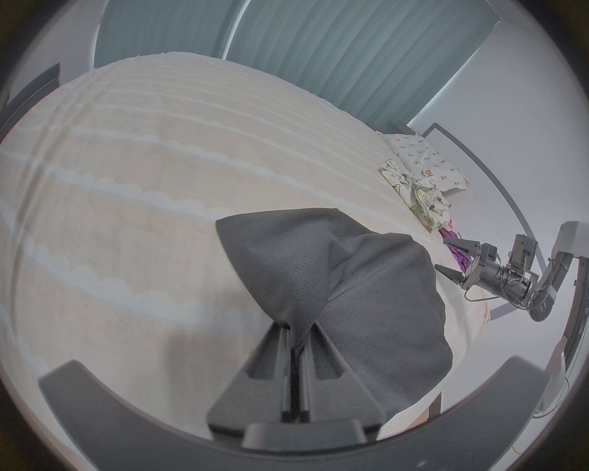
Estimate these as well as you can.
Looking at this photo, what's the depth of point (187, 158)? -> It's 13.5 cm away.
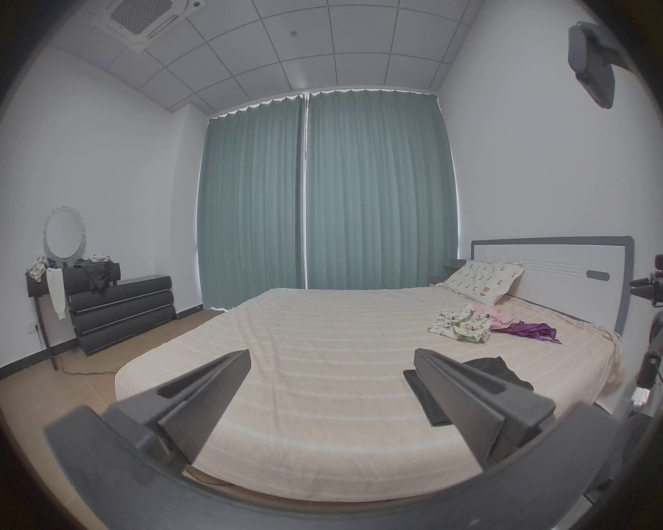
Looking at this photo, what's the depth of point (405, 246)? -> It's 187.8 cm away.
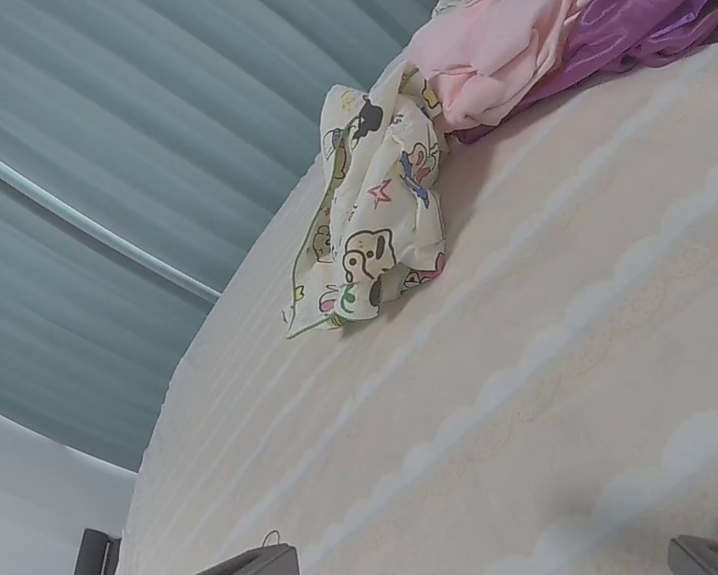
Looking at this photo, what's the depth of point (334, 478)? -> It's 25.5 cm away.
